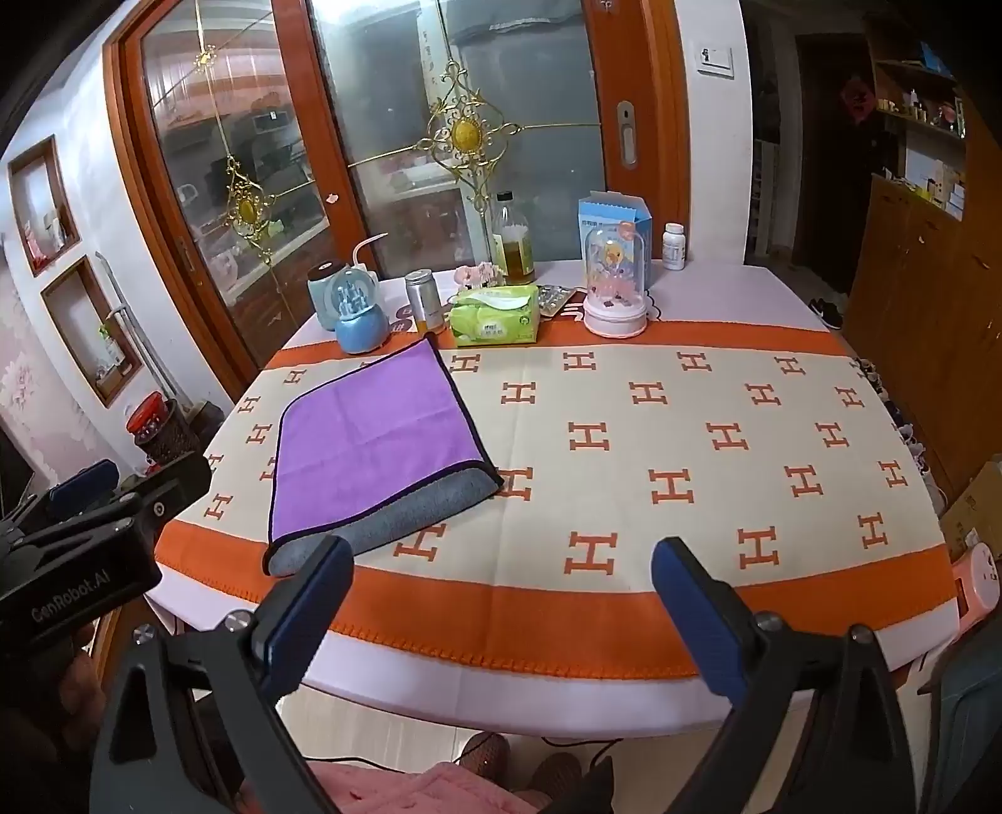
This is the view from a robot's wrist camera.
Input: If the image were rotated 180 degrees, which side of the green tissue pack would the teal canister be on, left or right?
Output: right
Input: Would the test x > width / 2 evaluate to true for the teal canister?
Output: no
